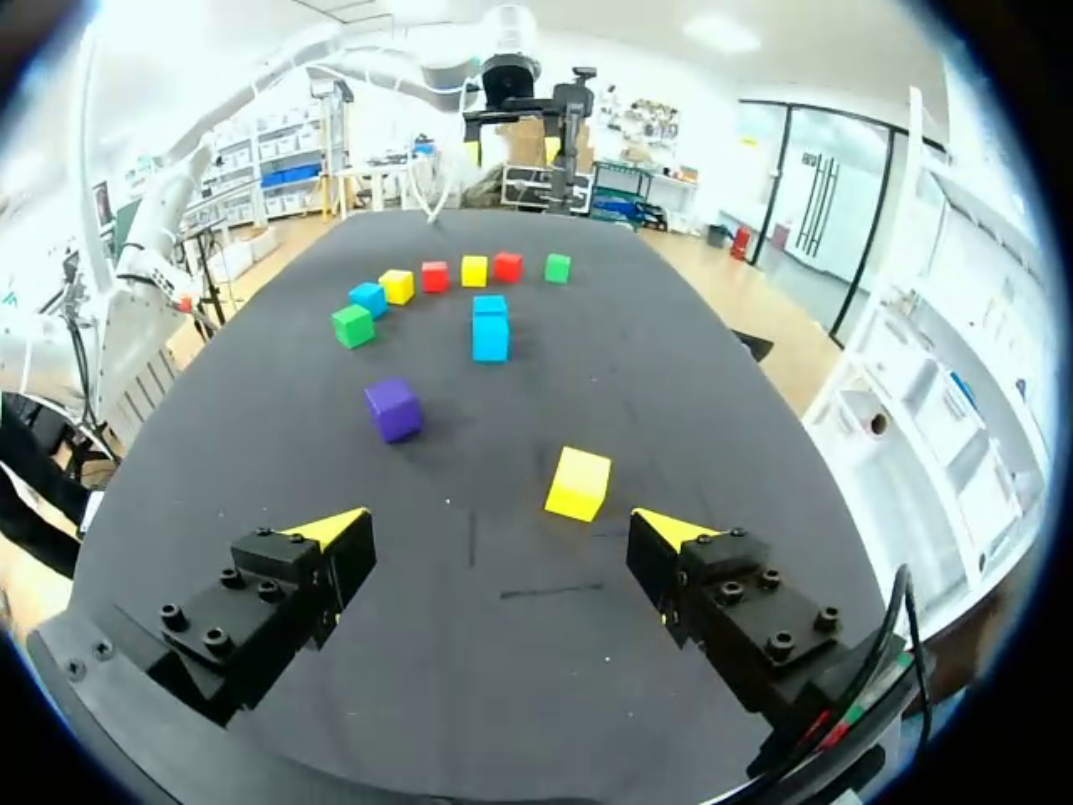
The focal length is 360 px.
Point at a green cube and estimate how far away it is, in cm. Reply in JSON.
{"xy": [352, 322], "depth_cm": 30.2}
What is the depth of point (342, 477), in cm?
21.1
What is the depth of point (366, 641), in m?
0.135
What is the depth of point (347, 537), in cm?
8.2
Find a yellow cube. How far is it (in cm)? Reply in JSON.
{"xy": [582, 473], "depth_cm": 19.5}
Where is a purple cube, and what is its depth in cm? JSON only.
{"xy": [393, 401], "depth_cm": 22.5}
